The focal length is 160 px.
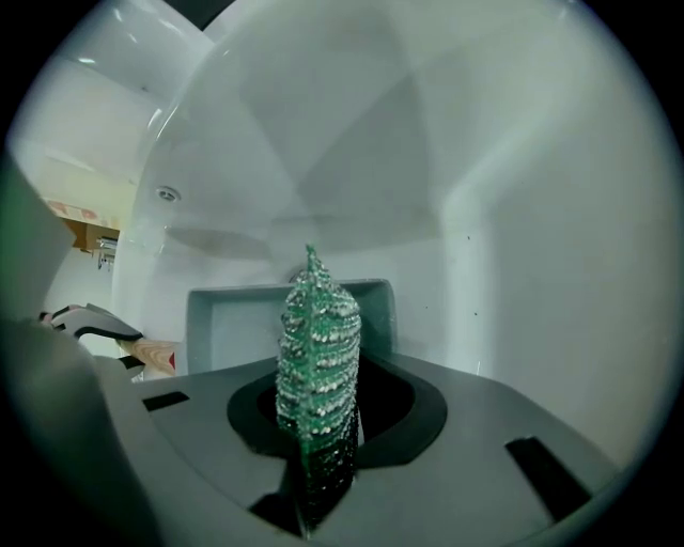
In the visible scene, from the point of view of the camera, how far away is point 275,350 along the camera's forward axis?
140 mm

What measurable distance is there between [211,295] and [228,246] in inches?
3.15

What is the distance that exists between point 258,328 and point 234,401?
0.345ft

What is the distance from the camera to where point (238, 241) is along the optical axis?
18.1 centimetres

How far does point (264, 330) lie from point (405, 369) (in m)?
0.13

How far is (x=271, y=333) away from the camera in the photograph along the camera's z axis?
0.464 ft

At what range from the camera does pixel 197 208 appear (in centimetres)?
12.6

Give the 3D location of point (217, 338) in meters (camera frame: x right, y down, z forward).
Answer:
(-0.133, 0.071, 0.141)

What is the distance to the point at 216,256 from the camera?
196 mm

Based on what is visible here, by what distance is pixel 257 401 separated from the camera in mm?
48

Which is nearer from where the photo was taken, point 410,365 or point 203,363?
point 410,365

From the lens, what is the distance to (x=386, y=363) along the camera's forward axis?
0.255 ft

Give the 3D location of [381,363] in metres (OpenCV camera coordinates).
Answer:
(0.021, 0.049, 0.077)

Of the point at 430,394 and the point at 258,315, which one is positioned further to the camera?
the point at 258,315

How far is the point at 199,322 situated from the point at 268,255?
0.349ft

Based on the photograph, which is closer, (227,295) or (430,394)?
(430,394)

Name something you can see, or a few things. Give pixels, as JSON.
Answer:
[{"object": "green scrubber", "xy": [319, 342]}]

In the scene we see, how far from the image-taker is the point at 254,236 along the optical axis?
173 mm
